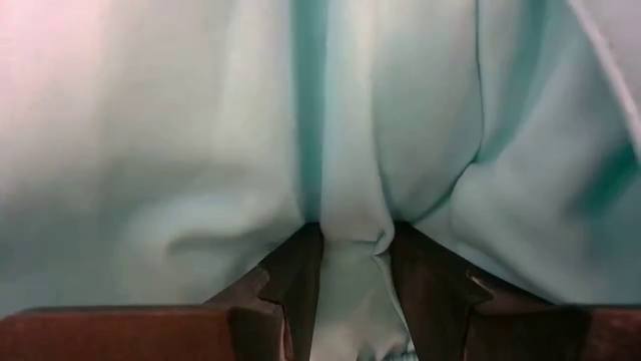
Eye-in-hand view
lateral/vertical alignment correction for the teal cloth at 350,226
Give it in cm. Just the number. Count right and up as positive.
[-0.2, +0.9]
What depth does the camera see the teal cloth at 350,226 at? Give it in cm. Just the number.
10.0
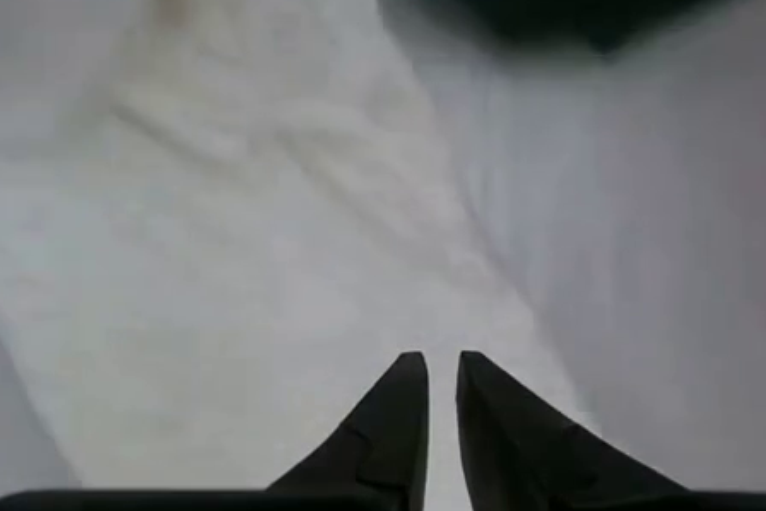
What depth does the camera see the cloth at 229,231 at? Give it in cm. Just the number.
29.8
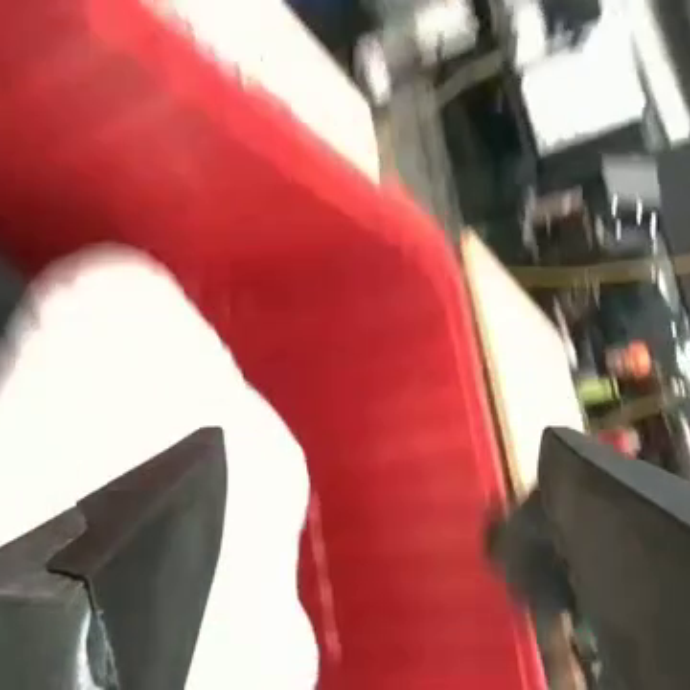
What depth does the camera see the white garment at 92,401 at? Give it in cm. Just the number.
21.6
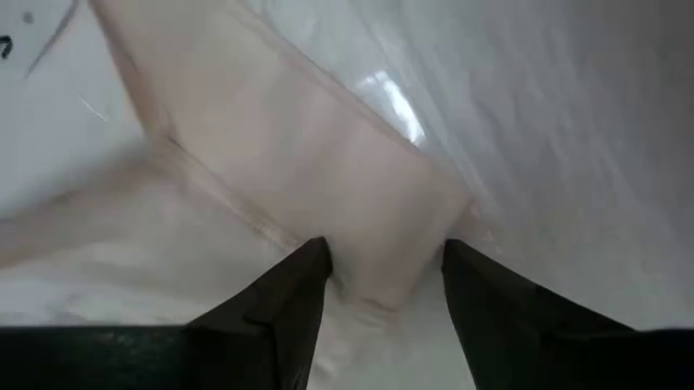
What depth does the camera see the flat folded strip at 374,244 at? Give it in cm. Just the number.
10.5
